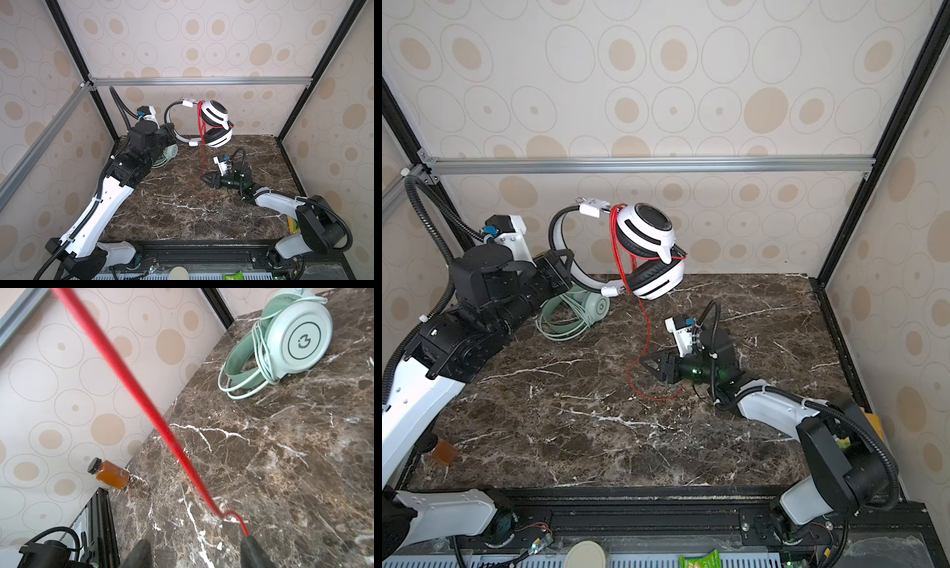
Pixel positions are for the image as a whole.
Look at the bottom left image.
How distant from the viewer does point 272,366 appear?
0.33 meters

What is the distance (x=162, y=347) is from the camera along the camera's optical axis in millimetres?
668

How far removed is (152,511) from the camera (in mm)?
421

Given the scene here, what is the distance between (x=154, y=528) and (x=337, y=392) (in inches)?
15.19

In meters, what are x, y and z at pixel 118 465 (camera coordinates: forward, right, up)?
(0.706, -0.242, -0.126)

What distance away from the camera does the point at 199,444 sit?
0.43 meters

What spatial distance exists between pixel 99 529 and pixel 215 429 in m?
0.41

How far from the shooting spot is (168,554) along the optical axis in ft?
1.08

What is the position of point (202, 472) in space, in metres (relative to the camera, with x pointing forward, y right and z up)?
(0.377, 0.031, -0.083)

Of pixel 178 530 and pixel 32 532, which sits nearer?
pixel 178 530

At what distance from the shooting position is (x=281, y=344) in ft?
0.99

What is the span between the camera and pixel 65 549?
15.52 inches

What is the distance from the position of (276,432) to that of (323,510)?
128 millimetres

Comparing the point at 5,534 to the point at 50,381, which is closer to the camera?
the point at 50,381

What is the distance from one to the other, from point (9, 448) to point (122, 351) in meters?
0.41

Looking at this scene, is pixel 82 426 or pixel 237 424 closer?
pixel 237 424

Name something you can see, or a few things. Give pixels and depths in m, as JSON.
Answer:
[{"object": "small amber jar", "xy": [111, 476], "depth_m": 0.543}]

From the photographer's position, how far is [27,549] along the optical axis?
13.68 inches
